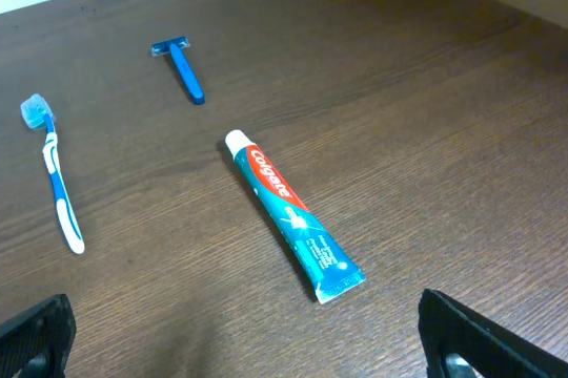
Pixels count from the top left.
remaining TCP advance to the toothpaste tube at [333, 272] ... 10 centimetres
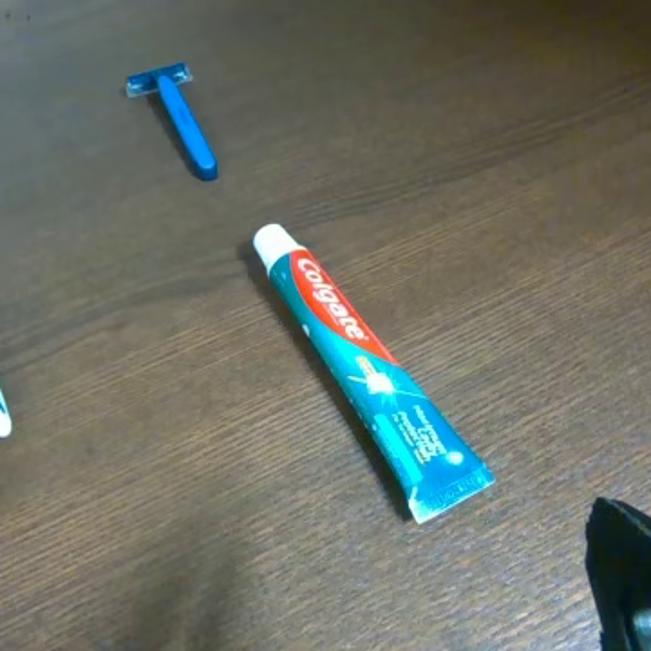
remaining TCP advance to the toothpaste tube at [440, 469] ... 10 centimetres
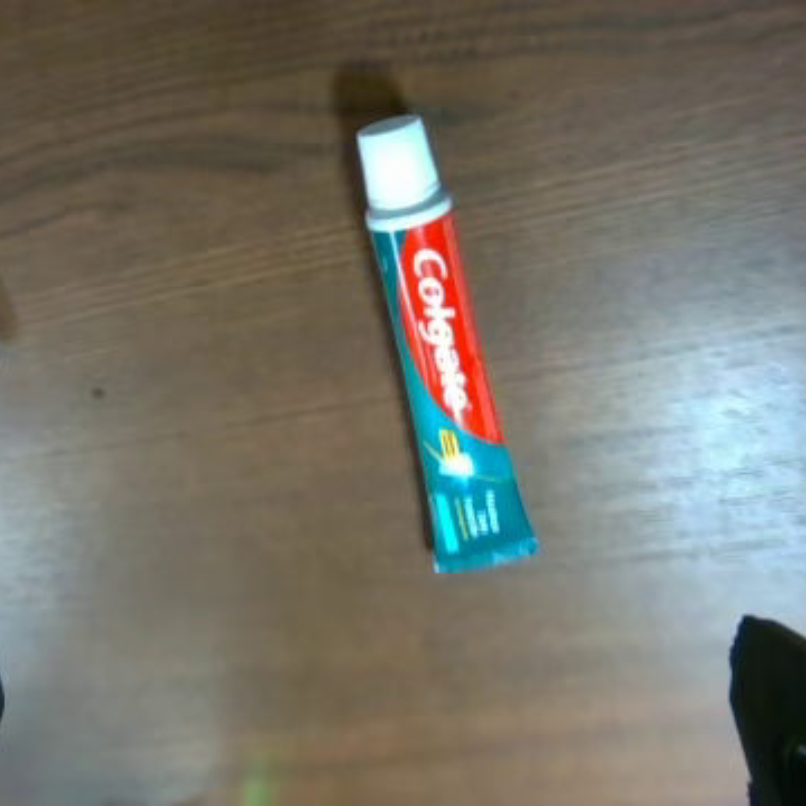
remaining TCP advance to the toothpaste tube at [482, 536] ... 12 centimetres
